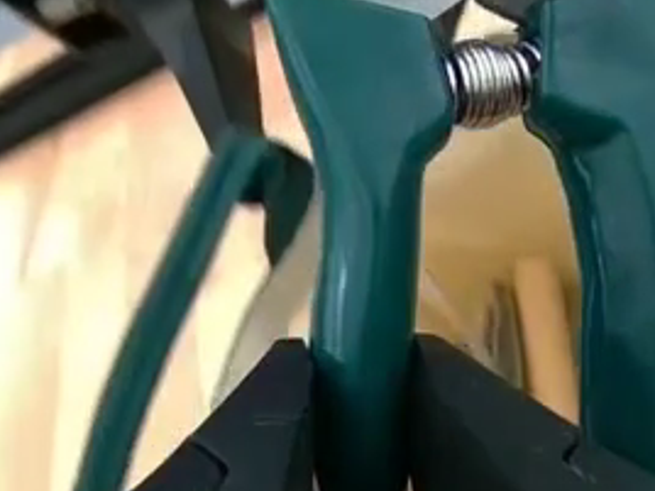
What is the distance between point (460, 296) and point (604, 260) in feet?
0.654

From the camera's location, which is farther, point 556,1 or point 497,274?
point 497,274

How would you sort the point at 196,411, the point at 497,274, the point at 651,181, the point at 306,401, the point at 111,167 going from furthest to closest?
the point at 111,167
the point at 196,411
the point at 497,274
the point at 651,181
the point at 306,401

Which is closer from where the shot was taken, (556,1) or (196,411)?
(556,1)

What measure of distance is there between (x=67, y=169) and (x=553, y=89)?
20.64 inches

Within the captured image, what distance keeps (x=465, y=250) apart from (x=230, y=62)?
0.122m

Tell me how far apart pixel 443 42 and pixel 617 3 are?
2.4cm

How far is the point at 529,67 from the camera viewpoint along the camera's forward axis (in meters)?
0.111

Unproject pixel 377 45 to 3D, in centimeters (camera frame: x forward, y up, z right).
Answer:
(10.7, 2.7, 0.7)

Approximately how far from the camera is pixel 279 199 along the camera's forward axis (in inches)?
8.11

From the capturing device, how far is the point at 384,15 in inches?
4.28

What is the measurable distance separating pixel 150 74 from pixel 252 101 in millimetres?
410

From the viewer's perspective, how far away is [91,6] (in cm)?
23.9

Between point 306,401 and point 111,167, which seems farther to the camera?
point 111,167

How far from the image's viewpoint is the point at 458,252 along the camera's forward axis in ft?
0.968

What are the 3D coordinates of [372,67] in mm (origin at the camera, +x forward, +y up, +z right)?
(106, 24, 6)

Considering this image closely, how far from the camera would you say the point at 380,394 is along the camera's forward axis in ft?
0.319

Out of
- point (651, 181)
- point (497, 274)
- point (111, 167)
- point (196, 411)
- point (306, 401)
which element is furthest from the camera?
point (111, 167)

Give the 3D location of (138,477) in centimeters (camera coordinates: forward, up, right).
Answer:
(38.4, -11.3, -9.3)

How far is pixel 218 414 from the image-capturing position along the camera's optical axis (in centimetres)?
8.1

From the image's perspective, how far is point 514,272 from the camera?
30.0 cm

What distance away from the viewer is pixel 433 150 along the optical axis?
107mm
